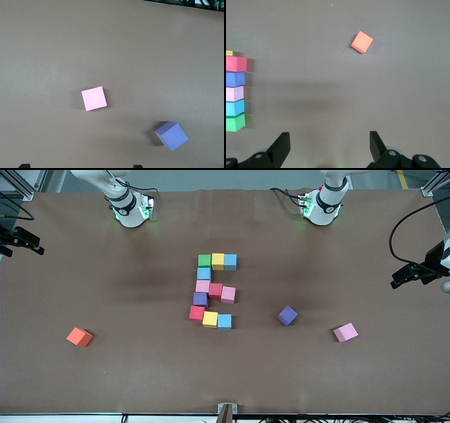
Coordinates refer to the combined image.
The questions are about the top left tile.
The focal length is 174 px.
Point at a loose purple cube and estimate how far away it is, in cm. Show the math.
Pixel: (171, 135)
Edges: (163, 124), (179, 145)
Apparent span = sqrt((179 - 163)^2 + (145 - 124)^2) = 26 px
Real span: about 8.0 cm
Distance = focal length * real span / apparent span = 174 * 8.0 / 26 = 53.5 cm
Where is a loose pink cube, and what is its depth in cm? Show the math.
Pixel: (94, 98)
Edges: (84, 101), (104, 95)
Apparent span = sqrt((104 - 84)^2 + (101 - 95)^2) = 21 px
Real span: about 6.3 cm
Distance = focal length * real span / apparent span = 174 * 6.3 / 21 = 52.2 cm
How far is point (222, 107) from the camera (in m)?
0.57
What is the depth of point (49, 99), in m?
0.57
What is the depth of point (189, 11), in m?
0.56
